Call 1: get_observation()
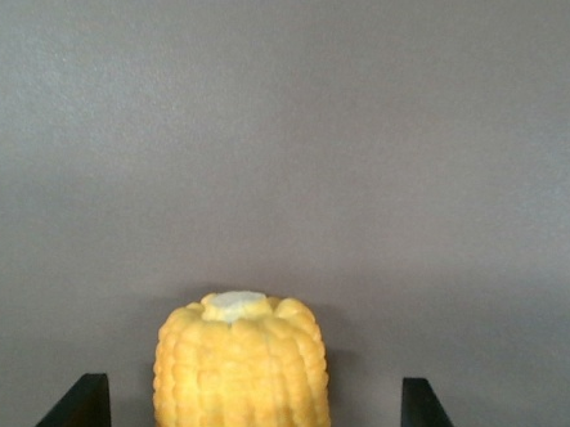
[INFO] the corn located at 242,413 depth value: 130 millimetres
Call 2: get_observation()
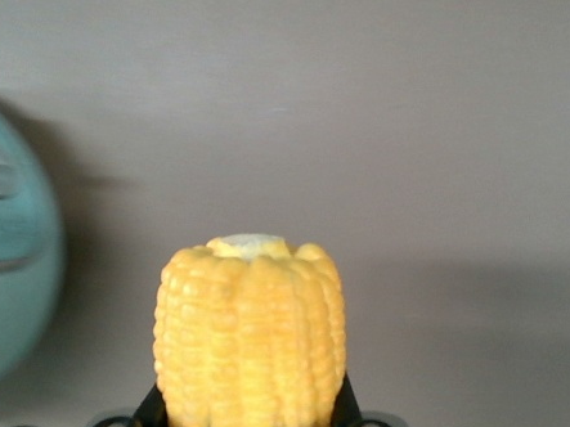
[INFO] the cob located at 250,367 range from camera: 116 millimetres
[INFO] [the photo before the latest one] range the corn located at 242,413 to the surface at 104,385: 46 millimetres
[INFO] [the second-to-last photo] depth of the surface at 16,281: 176 millimetres
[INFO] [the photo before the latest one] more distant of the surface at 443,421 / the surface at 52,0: the surface at 52,0
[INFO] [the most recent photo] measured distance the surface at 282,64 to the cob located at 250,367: 273 millimetres
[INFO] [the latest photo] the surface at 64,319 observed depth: 402 millimetres
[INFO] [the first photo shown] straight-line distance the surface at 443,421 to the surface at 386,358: 51 millimetres
